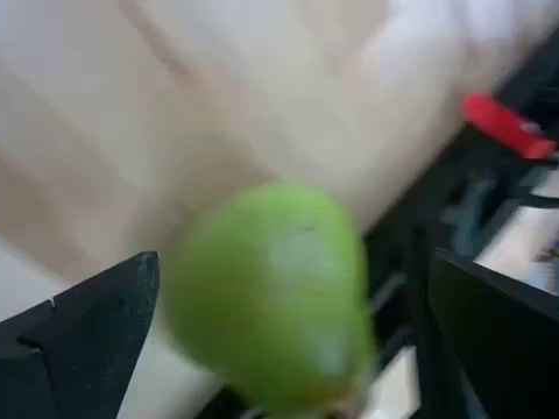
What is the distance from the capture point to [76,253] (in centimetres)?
14.4

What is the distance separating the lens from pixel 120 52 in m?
0.126

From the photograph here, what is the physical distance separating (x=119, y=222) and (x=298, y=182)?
0.086 m

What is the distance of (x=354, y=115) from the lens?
193 millimetres

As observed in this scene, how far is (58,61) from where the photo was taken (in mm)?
118

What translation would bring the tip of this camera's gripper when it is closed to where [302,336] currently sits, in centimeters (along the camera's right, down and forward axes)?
(0.1, 2.4, 1.7)

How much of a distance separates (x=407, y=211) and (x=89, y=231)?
17.0 centimetres

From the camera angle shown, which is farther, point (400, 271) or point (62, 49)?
point (400, 271)

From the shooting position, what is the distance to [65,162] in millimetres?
130

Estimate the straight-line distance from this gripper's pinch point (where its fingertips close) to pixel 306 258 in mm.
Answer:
25

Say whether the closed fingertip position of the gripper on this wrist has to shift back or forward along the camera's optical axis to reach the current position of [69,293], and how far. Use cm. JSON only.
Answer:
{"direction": "back", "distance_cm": 3.3}

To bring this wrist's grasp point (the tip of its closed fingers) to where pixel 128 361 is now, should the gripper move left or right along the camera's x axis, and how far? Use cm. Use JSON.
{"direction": "left", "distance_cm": 4.2}

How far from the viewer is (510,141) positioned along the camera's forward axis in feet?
0.720

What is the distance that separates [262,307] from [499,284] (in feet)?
0.234

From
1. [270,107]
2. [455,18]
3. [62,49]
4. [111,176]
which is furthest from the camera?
[455,18]

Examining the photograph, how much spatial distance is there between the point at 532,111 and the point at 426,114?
0.228 ft

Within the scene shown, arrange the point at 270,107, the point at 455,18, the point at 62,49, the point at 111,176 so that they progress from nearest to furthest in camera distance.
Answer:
1. the point at 62,49
2. the point at 111,176
3. the point at 270,107
4. the point at 455,18

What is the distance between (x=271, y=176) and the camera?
0.590 feet

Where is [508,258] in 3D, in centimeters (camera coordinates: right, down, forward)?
(21.2, 4.6, 35.6)

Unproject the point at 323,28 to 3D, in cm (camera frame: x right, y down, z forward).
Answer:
(1.9, -7.8, 16.4)

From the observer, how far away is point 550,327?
0.226 feet

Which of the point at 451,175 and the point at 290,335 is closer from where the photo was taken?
the point at 290,335

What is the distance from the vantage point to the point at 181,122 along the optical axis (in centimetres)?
14.7

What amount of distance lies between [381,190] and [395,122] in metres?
0.039

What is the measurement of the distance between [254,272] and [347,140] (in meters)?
0.098

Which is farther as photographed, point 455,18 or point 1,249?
point 455,18

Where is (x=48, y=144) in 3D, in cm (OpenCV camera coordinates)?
(-7.8, -2.2, 12.5)
